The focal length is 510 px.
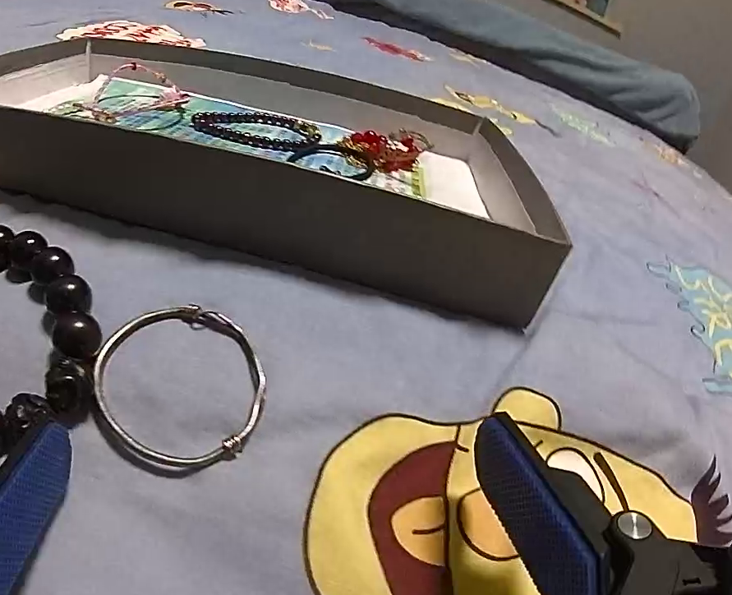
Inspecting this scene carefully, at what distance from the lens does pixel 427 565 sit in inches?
4.31

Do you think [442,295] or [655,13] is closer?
[442,295]

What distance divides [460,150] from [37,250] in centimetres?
26.9

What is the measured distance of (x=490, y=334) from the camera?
0.170m

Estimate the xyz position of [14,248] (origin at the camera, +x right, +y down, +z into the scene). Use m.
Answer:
(-0.114, -0.016, 0.136)

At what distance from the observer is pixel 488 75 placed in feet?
2.820

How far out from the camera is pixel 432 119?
0.321 m

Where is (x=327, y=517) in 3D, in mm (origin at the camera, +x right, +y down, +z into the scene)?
(-8, 53, 113)

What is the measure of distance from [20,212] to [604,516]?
20.3cm

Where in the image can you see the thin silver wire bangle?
[181,382]

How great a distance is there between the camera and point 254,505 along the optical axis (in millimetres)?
111

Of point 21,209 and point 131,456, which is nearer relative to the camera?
point 131,456

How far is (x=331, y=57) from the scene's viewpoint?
0.576m

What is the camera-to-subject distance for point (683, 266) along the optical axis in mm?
326

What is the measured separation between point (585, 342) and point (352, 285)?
0.298 feet

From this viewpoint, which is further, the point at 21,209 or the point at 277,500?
the point at 21,209

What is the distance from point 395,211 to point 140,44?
265 millimetres

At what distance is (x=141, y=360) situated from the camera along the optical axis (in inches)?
5.06
